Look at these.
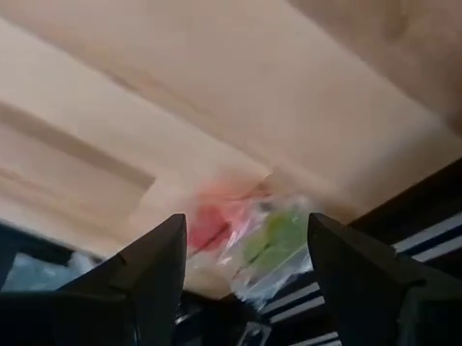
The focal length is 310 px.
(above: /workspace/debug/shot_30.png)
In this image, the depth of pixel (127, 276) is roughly 6.3 centimetres.
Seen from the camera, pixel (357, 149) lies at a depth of 11.9 centimetres.
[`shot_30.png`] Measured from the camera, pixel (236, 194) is 14.4 centimetres away.
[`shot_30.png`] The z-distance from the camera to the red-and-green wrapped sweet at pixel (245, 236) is 15.9 centimetres.
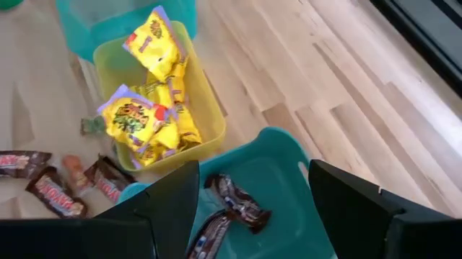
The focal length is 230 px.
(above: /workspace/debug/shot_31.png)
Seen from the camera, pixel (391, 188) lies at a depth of 31.0 centimetres.
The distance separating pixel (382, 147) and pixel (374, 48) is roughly 16.8 centimetres.
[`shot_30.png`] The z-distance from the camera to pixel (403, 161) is 12.1 centimetres.
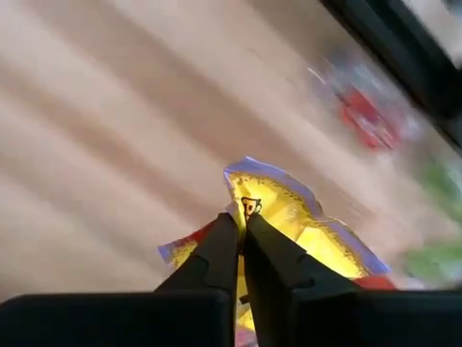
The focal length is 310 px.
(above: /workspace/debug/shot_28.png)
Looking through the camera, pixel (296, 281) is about 6.2 centimetres away.
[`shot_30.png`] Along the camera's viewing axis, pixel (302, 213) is 14.5 centimetres out.
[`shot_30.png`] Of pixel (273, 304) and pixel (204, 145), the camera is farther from pixel (273, 304).
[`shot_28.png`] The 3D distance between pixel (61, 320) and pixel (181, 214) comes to 16.4 centimetres.
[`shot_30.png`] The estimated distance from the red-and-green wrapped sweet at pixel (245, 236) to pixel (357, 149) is 7.0 centimetres.
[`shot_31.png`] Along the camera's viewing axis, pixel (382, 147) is 32.8 centimetres out.
